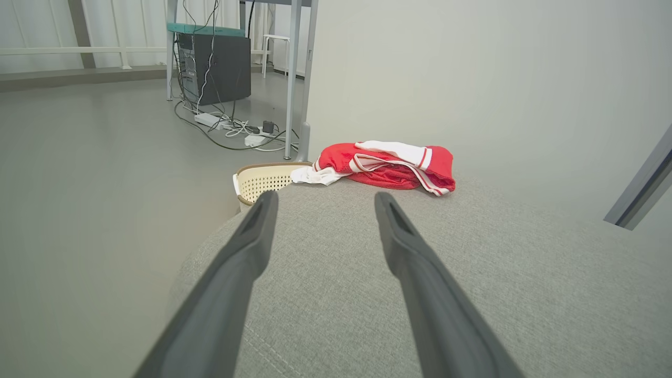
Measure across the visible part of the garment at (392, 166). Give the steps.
True size: about 21.2 cm
Edges: (316, 159), (451, 172)
Apparent size = sqrt((451 - 316)^2 + (172 - 159)^2) = 136 px
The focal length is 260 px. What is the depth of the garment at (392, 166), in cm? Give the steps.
Depth = focal length * true size / apparent size = 260 * 21.2 / 136 = 40.5 cm
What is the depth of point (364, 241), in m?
0.297
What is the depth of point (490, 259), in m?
0.282
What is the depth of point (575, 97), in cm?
58.6
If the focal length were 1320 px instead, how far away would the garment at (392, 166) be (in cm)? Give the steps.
Depth = focal length * true size / apparent size = 1320 * 21.2 / 136 = 205.8 cm
